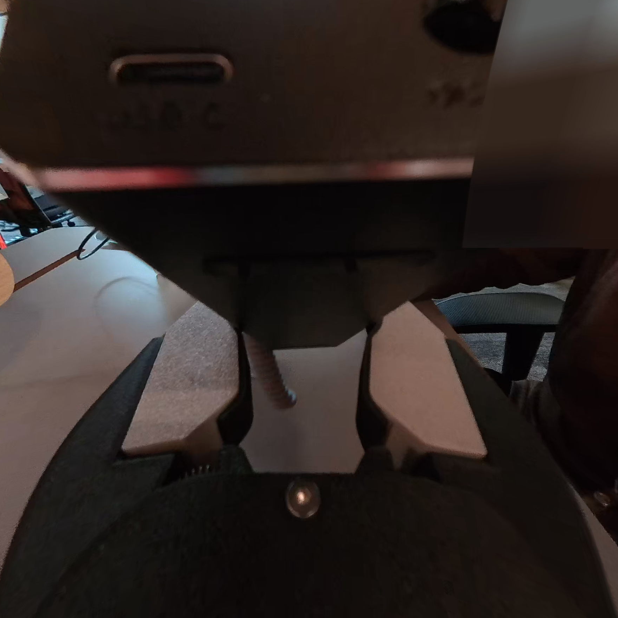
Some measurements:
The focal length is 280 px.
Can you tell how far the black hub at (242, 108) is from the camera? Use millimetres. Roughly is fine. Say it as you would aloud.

thirty-three millimetres

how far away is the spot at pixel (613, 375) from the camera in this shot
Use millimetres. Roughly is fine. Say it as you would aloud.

two hundred fifty-six millimetres

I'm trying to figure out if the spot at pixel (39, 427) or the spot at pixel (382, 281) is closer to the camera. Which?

the spot at pixel (382, 281)

